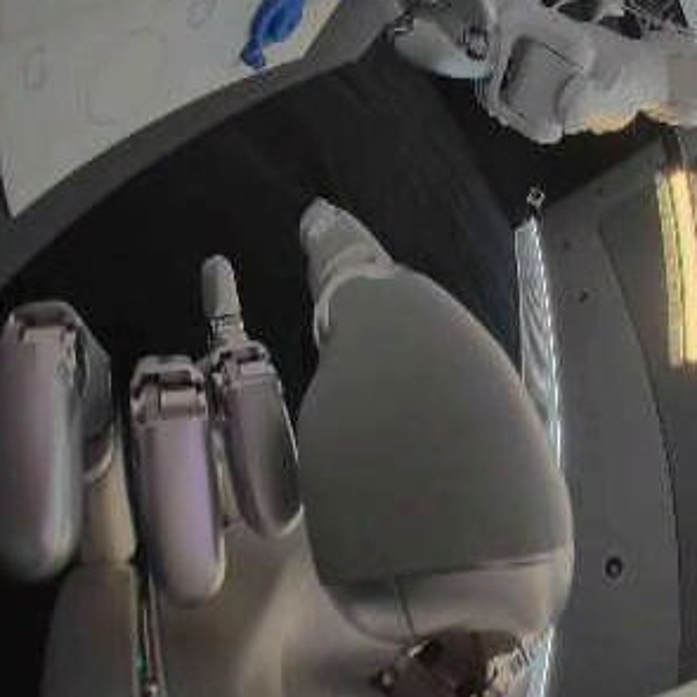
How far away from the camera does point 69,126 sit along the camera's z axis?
0.408 ft

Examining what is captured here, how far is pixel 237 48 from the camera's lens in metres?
0.231

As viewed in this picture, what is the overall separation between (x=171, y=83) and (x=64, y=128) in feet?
0.320

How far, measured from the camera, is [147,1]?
0.353ft

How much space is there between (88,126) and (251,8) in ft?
0.506

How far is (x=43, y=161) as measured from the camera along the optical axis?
122 millimetres

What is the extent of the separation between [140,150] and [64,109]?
14.0 centimetres

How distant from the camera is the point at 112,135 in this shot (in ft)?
0.564

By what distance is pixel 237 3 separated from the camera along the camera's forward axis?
176mm

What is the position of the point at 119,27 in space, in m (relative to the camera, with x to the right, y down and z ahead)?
(-0.119, -0.138, 0.105)

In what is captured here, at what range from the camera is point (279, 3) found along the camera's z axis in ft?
0.667

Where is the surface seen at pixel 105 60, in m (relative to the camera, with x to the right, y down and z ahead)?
(-0.133, -0.130, 0.114)

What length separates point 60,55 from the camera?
8.4 cm

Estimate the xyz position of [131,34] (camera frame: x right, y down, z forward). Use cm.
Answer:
(-12.0, -14.4, 11.7)

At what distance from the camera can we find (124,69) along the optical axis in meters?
0.133
